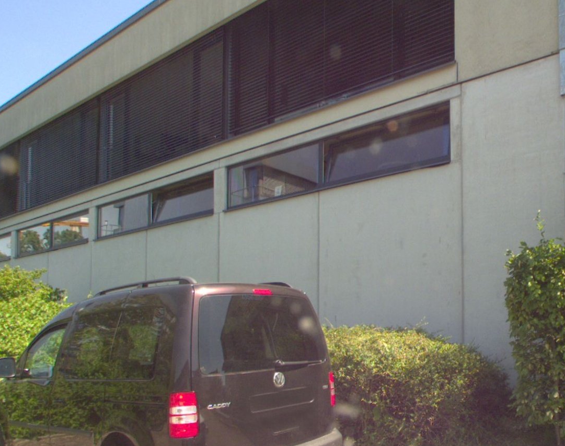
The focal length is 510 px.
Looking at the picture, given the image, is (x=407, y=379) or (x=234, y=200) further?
(x=234, y=200)

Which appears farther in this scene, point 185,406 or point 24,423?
point 24,423

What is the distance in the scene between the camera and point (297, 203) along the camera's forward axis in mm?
9875

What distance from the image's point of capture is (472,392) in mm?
5323

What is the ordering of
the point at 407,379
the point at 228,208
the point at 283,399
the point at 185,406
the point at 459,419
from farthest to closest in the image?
the point at 228,208 > the point at 407,379 > the point at 459,419 > the point at 283,399 > the point at 185,406

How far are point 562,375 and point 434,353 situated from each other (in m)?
1.37

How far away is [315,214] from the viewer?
952 cm

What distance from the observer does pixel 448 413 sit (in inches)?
177

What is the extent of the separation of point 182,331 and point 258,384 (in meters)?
0.69

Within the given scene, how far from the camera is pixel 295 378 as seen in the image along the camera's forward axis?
392 cm

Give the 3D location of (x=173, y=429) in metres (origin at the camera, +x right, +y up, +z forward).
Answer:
(-0.69, -1.33, 3.36)

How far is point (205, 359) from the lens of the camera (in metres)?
3.59

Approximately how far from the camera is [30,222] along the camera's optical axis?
62.6 feet

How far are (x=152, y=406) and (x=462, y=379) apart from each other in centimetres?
297

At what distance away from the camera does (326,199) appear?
935cm

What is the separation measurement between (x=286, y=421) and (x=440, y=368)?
1.92m

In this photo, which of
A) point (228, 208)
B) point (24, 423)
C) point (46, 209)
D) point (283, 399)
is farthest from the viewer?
point (46, 209)

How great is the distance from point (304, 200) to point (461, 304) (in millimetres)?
3780

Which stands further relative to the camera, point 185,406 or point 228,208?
point 228,208

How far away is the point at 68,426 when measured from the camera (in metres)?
4.44

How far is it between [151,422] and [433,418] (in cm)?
266

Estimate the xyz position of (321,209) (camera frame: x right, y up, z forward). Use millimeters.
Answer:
(773, 233, 9356)

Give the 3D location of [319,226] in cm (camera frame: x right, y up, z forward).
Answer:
(73, -7, 938)
